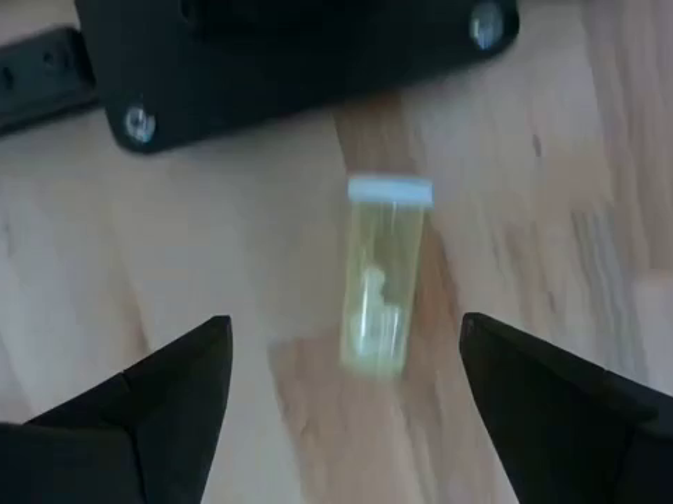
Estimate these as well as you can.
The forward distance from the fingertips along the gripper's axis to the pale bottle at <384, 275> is 55 millimetres.
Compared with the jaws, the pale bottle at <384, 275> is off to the right.
